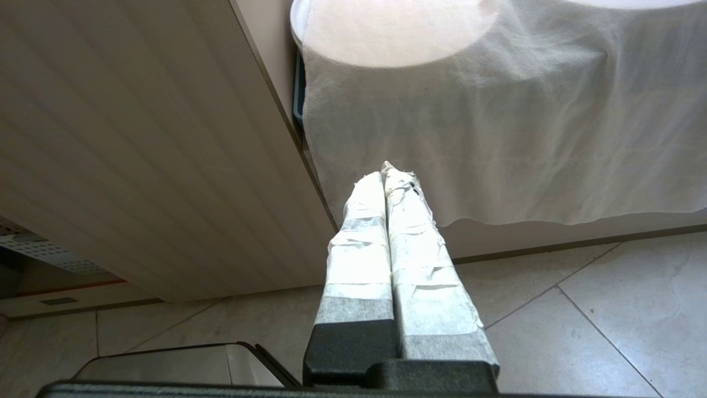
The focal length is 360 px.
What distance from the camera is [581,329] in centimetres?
60.6

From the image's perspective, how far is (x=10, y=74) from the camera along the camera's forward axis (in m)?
0.282

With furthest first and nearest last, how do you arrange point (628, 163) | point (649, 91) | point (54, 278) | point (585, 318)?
point (54, 278), point (585, 318), point (628, 163), point (649, 91)

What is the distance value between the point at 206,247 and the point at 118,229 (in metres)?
0.121

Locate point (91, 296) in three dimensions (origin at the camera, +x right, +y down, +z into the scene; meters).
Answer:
(-0.556, 0.202, 0.738)

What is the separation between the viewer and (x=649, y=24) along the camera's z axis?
0.333m

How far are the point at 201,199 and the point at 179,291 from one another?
0.335 meters

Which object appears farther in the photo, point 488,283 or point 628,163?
point 488,283

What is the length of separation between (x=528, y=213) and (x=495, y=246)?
0.446ft

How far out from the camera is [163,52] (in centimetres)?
27.7

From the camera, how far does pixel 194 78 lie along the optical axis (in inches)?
11.76

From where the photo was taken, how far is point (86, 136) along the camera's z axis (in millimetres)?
344

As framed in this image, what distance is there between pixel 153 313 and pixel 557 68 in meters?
0.876

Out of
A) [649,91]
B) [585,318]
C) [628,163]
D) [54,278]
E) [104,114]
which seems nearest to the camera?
[104,114]

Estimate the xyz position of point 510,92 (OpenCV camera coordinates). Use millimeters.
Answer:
(157, -109, 355)

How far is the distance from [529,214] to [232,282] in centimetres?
53.0

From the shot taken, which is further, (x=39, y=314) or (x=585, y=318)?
(x=39, y=314)

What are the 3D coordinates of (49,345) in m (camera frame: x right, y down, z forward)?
(-0.689, 0.328, 0.788)

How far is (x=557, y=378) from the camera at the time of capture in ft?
1.878

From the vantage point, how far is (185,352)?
488 millimetres

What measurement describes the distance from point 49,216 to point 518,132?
595mm

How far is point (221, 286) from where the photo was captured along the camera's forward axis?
0.681m
